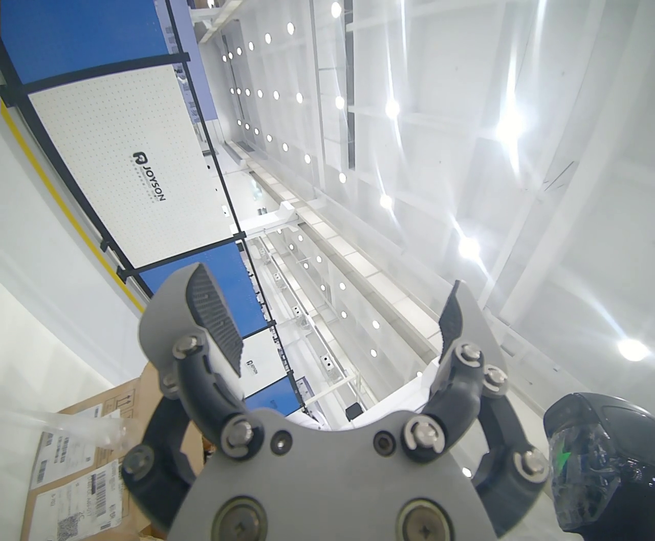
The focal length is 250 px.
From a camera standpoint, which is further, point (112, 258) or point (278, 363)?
point (278, 363)

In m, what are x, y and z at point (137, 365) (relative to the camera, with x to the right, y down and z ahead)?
(-1.597, 0.768, 1.905)

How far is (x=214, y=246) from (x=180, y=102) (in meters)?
1.26

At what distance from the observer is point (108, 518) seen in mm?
246

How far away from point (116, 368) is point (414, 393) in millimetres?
7537

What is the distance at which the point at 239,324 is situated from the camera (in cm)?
324.7

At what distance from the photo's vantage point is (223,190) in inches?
90.12

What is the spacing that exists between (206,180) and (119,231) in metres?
0.86

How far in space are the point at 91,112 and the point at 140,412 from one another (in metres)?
2.23

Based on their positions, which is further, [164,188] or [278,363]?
[278,363]

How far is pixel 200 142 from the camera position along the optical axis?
196.2cm

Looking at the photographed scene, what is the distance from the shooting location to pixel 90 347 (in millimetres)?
1449

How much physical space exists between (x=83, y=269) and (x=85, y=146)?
87.8 cm

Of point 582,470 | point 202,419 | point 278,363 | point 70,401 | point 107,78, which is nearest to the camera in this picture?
point 202,419

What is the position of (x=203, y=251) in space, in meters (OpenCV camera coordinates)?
(-1.338, -0.192, 2.476)

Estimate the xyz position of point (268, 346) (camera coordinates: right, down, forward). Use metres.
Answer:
(-1.004, 1.157, 3.718)

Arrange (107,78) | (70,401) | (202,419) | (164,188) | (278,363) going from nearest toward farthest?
(202,419), (70,401), (107,78), (164,188), (278,363)

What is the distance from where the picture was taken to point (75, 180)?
167.6cm

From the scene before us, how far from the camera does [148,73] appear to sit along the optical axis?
1573 millimetres

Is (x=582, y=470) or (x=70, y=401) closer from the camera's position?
(x=582, y=470)

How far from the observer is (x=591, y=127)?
12.362 feet

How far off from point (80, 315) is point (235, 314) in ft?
5.60

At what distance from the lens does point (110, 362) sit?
5.209ft
